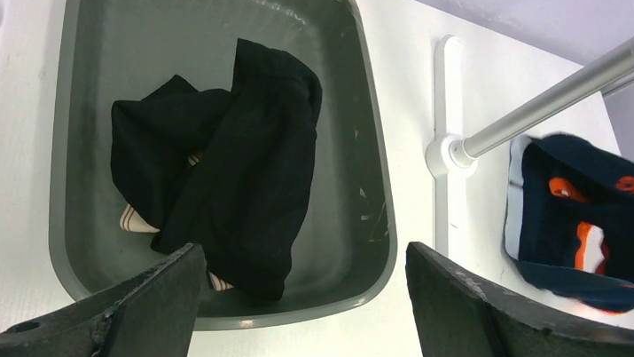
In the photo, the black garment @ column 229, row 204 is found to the left of the gripper.
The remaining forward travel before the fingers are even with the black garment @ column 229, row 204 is 9.6 cm.
